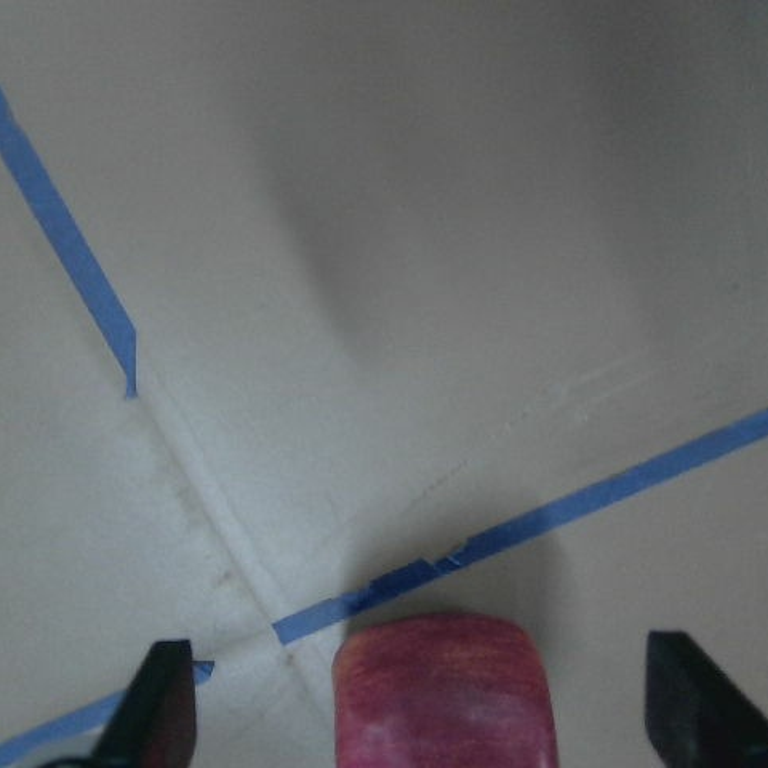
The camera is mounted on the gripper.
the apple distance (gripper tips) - 63mm
